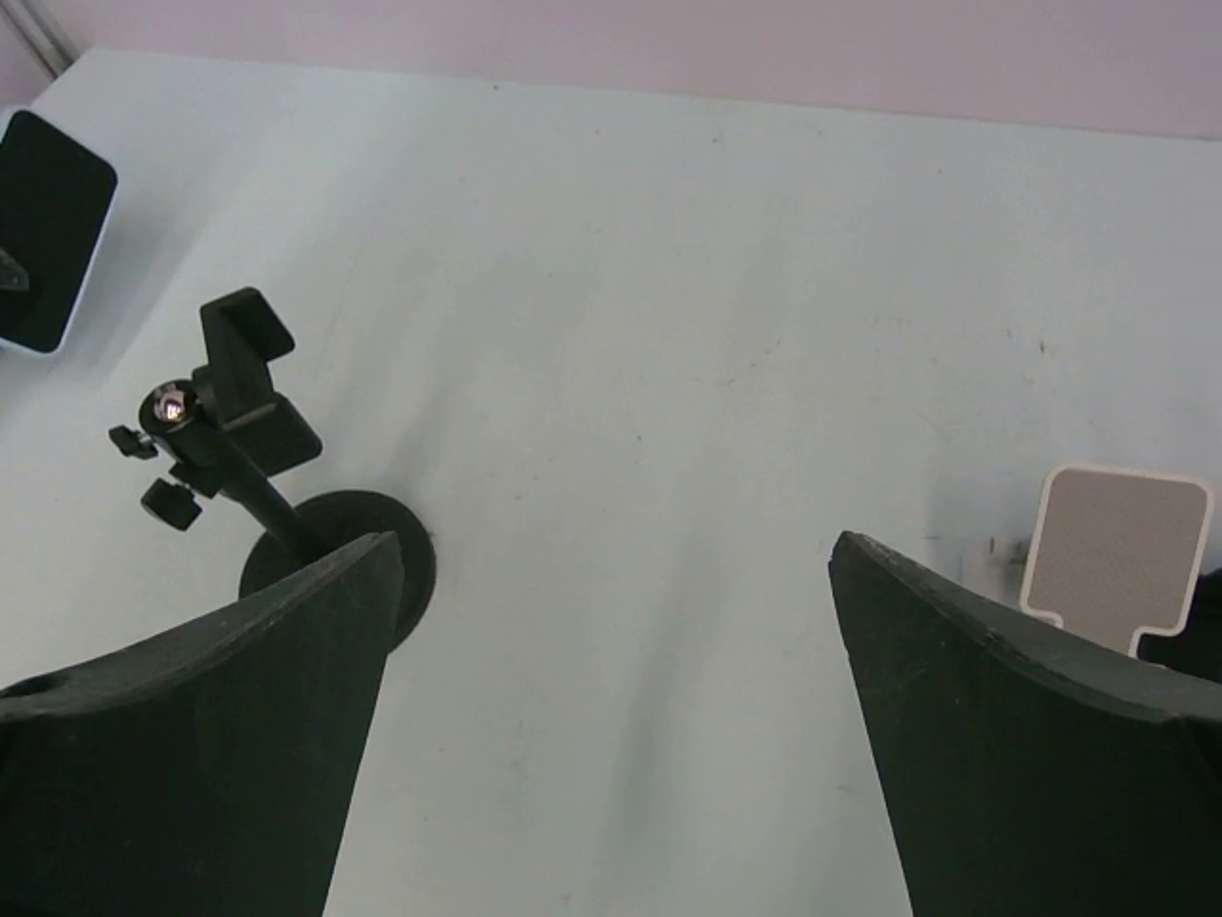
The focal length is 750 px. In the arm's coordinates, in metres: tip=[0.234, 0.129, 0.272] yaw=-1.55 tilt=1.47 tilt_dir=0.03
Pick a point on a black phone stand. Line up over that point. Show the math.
Black phone stand: at (226, 428)
Spot straight below the gripper: (671, 790)
Gap right in the picture ≈ -0.151 m
Gap up in the picture ≈ 0.092 m
Picture right, in the arm's axes = (cos(yaw), sin(yaw)) = (cos(-1.55), sin(-1.55)) = (0.021, -1.000)
Picture up, in the arm's axes = (-sin(yaw), cos(yaw)) = (1.000, 0.021)
Move = gap right · picture right + gap up · picture up = -0.151 · (0.021, -1.000) + 0.092 · (1.000, 0.021) = (0.089, 0.153) m
Target = tip + move = (0.234, 0.129) + (0.089, 0.153) = (0.323, 0.282) m
Length of the move = √(0.089² + 0.153²) = 0.177 m
Lined up before moving (within 0.02 m)? 0.177 ≥ 0.02, so no
